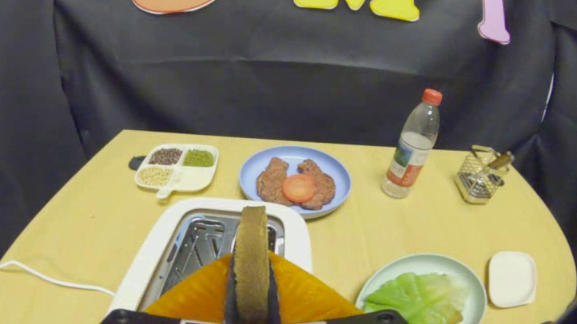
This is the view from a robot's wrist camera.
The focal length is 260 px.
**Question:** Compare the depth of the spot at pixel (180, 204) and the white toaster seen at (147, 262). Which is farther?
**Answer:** the spot at pixel (180, 204)

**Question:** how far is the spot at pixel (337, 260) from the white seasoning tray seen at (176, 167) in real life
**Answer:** 0.362m

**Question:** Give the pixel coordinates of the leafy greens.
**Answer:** (418, 297)

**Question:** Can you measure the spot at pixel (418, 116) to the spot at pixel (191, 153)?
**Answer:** 0.463m

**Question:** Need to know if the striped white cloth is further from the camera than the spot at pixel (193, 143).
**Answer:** no striped white cloth visible

